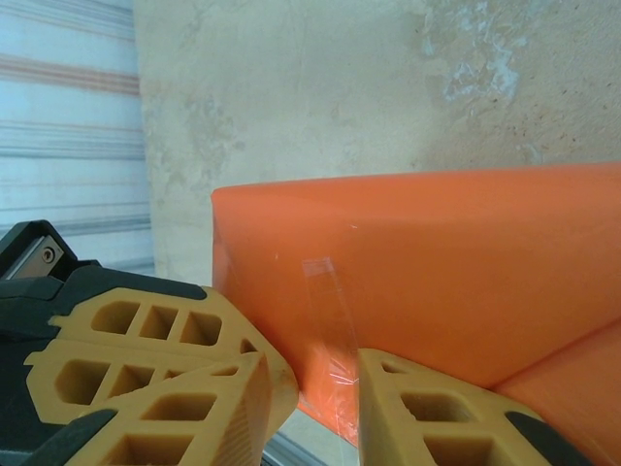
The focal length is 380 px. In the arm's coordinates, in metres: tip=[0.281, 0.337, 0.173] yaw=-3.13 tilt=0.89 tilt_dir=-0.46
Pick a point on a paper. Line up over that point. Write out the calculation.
Paper: at (467, 273)
Where the gripper would land: (328, 361)
Gap right in the image ≈ 0.034 m
Gap up in the image ≈ 0.028 m
Image right, in the arm's axes = (cos(yaw), sin(yaw)) = (cos(-3.13), sin(-3.13)) = (-1.000, -0.012)
Image up, in the arm's axes = (-sin(yaw), cos(yaw)) = (0.012, -1.000)
Move = gap right · image right + gap up · image up = 0.034 · (-1.000, -0.012) + 0.028 · (0.012, -1.000) = (-0.034, -0.028) m
New position = tip + move = (0.281, 0.337) + (-0.034, -0.028) = (0.247, 0.309) m
Length of the move = √((-0.034)² + (-0.028)²) = 0.044 m
Lined up before the move (within 0.02 m)? 0.044 ≥ 0.02, so no
